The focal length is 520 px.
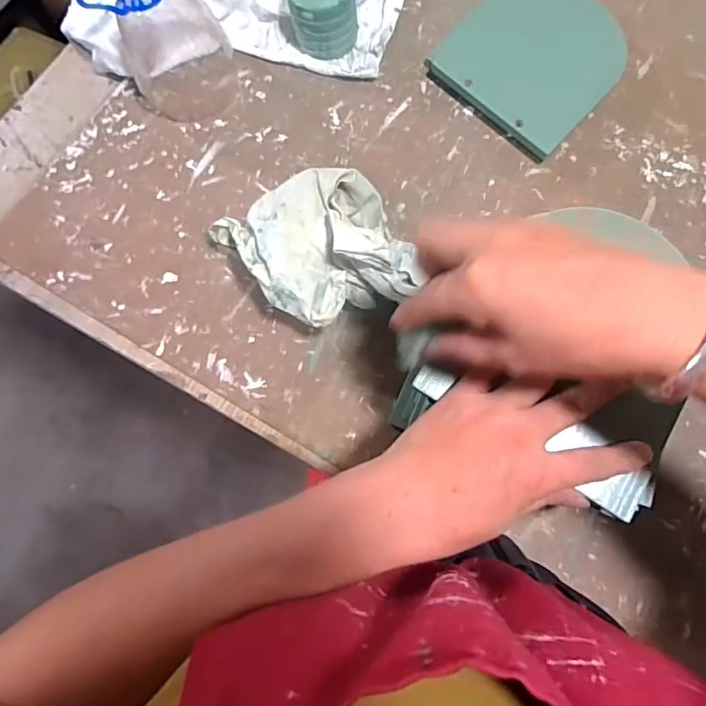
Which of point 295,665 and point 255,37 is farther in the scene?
point 255,37

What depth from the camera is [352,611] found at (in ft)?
0.81

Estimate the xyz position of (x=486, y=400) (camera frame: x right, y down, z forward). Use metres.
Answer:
(0.077, 0.026, 0.295)

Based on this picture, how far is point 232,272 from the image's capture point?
1.599 feet

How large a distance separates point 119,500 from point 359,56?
4.104ft

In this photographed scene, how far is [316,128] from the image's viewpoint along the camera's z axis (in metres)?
0.51

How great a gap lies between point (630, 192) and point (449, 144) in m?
0.18

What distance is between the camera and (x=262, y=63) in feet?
1.72

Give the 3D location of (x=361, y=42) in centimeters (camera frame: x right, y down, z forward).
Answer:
(0.9, -32.7, 52.0)

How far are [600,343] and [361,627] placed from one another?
158mm

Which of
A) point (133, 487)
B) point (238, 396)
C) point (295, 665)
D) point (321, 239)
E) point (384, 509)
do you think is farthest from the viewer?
point (133, 487)

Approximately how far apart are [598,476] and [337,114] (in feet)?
1.36

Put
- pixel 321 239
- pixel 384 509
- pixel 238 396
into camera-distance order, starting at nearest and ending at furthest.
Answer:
pixel 384 509
pixel 321 239
pixel 238 396

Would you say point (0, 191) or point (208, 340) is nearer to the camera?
point (208, 340)

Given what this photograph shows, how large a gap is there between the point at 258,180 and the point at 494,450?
359mm

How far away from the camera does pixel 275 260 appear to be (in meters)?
0.41

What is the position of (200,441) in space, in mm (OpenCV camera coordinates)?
(-377, 214, 1400)

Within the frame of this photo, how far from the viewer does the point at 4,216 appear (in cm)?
52.4

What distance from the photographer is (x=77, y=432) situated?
143.3 centimetres

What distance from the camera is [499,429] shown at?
284 mm

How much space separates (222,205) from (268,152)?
2.76 inches

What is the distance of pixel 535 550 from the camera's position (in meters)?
0.43

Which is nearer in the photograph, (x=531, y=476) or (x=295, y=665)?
(x=295, y=665)
